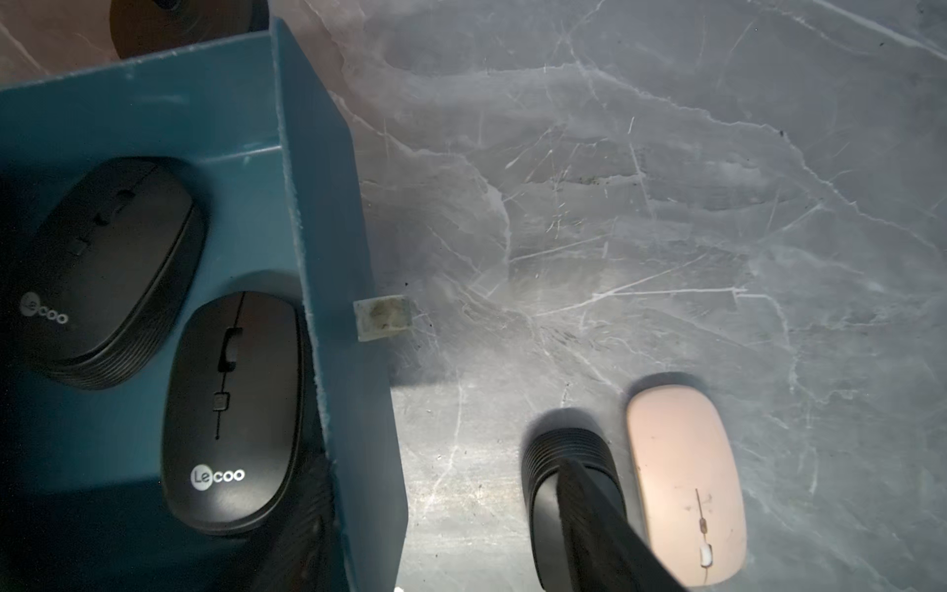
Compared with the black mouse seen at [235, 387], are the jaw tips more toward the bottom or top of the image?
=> The jaw tips are nearer the bottom of the image than the black mouse seen at [235, 387].
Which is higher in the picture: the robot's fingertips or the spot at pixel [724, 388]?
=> In the picture, the spot at pixel [724, 388] appears higher than the robot's fingertips.
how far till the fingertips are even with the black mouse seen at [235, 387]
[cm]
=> The black mouse seen at [235, 387]: 3.8 centimetres.
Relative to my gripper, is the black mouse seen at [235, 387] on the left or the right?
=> From what I can see, left.
